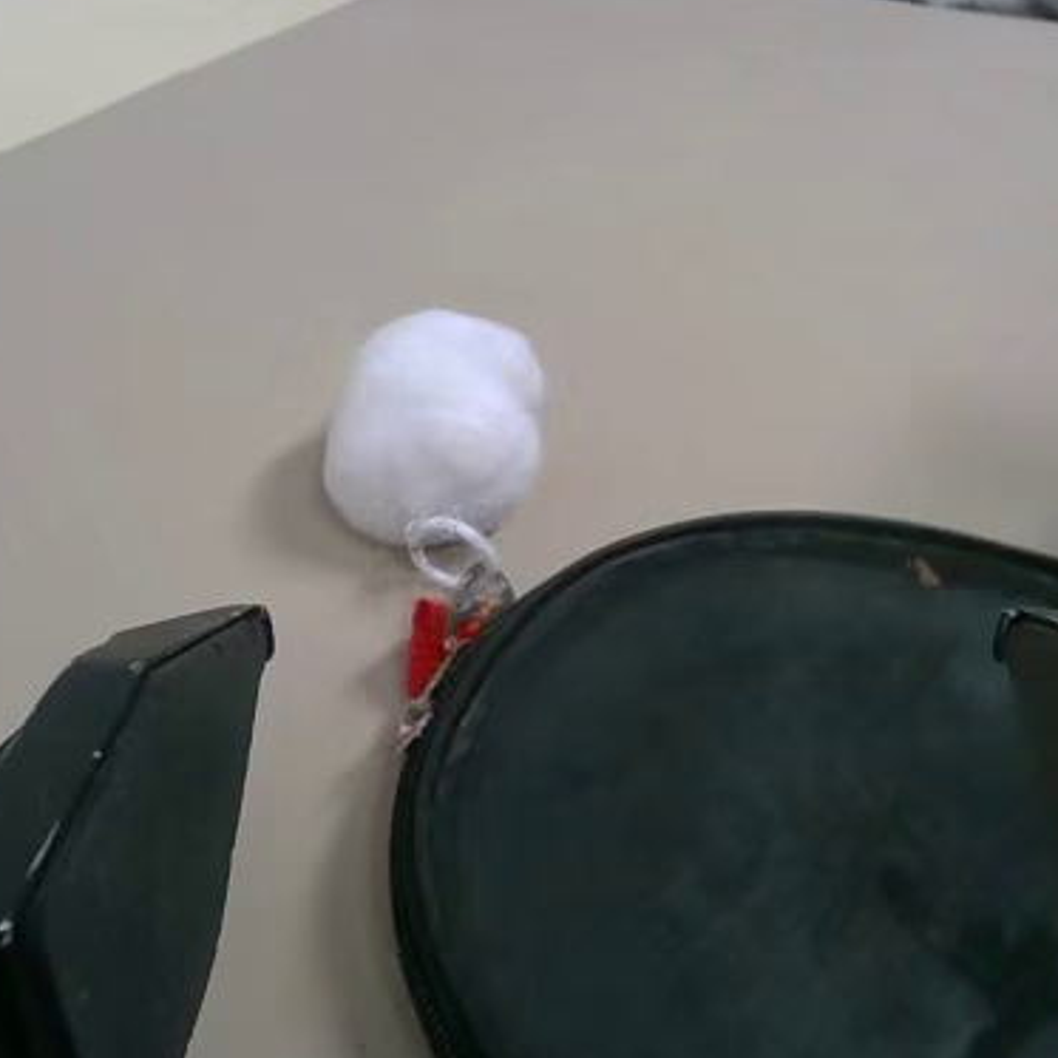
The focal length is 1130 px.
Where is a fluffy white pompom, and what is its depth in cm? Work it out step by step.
Location: (438, 424)
Endpoints: (332, 423), (538, 432)
Size in pixels = sqrt((538 - 332)^2 + (432 - 423)^2) = 206 px
Real size: about 5.0 cm
Depth = focal length * real size / size in pixels = 1130 * 5.0 / 206 = 27.4 cm
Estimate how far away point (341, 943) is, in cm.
20.0
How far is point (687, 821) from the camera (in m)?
0.209
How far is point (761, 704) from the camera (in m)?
0.230
